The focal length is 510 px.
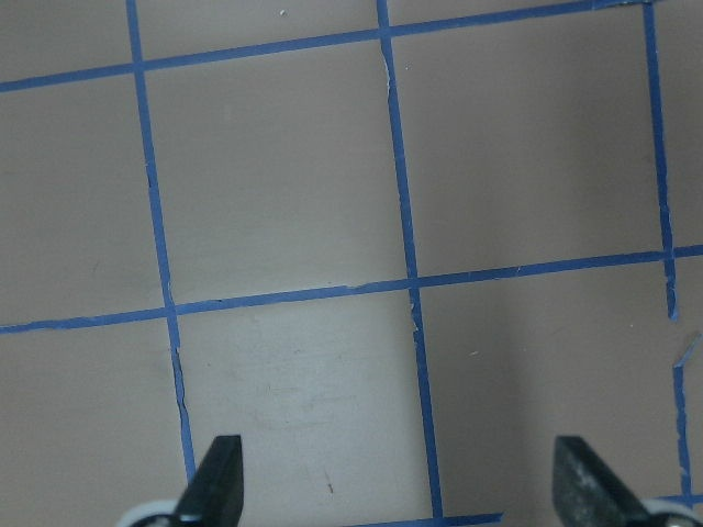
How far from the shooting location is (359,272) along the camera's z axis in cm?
49.4

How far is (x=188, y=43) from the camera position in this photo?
48.8 cm

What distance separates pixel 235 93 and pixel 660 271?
44.0cm

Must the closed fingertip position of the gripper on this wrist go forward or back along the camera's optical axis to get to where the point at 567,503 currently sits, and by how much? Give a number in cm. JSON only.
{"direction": "back", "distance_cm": 2.5}

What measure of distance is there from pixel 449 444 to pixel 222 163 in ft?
1.161

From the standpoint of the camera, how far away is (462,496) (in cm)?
50.2

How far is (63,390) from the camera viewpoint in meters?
0.514

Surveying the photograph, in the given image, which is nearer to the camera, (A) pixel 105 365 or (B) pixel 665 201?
(B) pixel 665 201

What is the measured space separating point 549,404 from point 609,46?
0.344 meters

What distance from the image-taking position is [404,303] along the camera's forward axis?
49.4 cm

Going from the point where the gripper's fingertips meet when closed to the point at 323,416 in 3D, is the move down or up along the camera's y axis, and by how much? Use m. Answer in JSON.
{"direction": "down", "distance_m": 0.094}

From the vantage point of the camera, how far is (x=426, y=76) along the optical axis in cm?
48.1

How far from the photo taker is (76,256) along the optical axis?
0.505 m

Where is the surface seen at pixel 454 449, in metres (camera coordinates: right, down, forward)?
(0.096, 0.184, 0.500)

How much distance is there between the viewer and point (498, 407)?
496 millimetres

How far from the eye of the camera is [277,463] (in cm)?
50.9

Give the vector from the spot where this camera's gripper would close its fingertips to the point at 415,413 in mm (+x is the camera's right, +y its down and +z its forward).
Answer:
(47, 90, 339)

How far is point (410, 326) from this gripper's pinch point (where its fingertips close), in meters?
0.337

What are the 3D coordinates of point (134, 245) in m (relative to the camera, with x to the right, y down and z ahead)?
(-0.219, -0.017, 0.502)

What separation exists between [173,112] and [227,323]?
0.696ft

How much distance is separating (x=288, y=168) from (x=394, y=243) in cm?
12.6

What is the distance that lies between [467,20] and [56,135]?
413 millimetres

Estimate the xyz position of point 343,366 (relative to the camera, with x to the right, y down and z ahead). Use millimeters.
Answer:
(-13, 102, 500)
